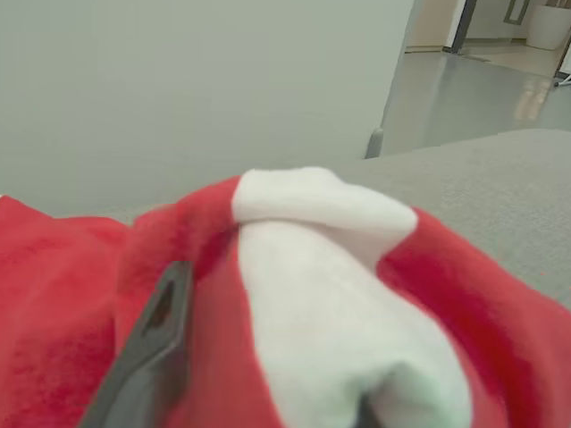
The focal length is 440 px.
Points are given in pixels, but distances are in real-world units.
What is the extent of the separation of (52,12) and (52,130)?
0.513 feet

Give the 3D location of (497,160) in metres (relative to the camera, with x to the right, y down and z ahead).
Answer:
(0.262, -0.066, 0.603)

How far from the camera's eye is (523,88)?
2.884 meters

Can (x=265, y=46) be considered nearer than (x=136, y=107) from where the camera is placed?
No

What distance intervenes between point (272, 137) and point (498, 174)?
447mm

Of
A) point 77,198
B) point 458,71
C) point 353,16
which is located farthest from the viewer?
point 458,71

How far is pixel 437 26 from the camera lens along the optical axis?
3.499m

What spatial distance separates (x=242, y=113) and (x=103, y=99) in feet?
0.885

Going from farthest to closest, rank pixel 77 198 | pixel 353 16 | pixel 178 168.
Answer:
pixel 353 16
pixel 178 168
pixel 77 198

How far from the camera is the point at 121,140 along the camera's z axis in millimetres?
670

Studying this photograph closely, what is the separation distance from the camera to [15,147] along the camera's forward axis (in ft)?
1.849

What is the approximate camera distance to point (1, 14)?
490mm

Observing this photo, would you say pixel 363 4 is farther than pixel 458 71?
No

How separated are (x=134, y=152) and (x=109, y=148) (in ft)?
0.145

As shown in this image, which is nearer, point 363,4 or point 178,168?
point 178,168

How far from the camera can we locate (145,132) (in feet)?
2.278

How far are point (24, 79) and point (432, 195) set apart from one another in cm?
51.8

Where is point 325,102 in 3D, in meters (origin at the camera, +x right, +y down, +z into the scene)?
(0.080, -0.232, 0.954)

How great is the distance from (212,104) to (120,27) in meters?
0.207

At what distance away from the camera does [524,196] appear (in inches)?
19.93

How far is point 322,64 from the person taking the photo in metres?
0.895

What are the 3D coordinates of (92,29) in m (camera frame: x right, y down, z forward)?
(-0.260, -0.251, 0.571)

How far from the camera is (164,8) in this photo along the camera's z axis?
0.630 meters
